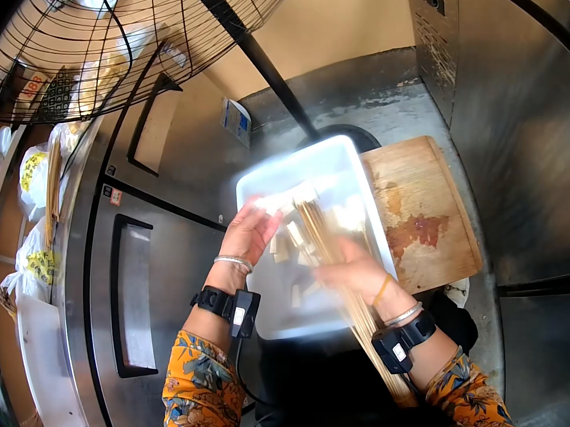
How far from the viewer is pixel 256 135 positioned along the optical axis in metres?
1.244

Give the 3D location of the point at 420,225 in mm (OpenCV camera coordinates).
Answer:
(273, 23, 447)

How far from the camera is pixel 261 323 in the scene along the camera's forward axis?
1.439 ft

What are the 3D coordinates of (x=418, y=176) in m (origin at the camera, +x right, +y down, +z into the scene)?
(0.289, -0.086, 0.479)

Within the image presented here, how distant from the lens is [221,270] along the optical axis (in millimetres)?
352

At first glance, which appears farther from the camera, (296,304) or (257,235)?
(296,304)

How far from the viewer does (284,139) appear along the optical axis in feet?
3.859

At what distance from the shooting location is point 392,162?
20.46 inches

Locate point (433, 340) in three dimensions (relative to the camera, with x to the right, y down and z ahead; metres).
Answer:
(0.193, 0.170, 0.251)

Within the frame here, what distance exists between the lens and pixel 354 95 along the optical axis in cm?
104.3

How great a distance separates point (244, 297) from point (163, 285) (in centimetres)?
28.5

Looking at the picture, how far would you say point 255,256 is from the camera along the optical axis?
15.69 inches

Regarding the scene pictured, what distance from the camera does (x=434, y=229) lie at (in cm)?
43.3

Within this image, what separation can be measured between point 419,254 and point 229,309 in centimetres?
36.6

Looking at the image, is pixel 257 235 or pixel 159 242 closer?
pixel 257 235

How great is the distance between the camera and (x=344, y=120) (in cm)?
107.1

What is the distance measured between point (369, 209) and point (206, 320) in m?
0.320

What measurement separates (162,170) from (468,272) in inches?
28.47

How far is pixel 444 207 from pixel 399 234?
11.6 cm

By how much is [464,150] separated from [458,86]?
0.219 meters
